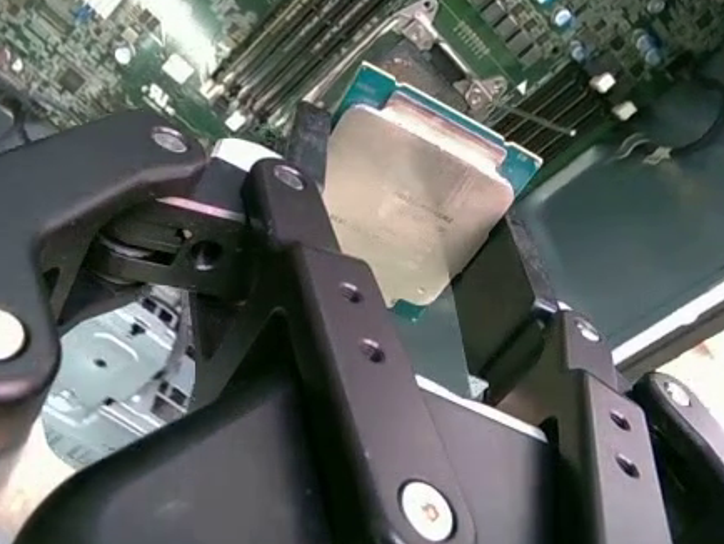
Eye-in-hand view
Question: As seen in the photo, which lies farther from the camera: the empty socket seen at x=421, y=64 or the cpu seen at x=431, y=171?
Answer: The empty socket.

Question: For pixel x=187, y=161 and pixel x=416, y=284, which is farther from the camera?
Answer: Pixel x=416, y=284.

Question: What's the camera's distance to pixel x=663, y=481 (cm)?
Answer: 10.8 centimeters.

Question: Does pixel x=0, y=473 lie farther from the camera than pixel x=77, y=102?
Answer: No.

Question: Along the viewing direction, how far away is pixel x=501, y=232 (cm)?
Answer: 14.7 centimeters.

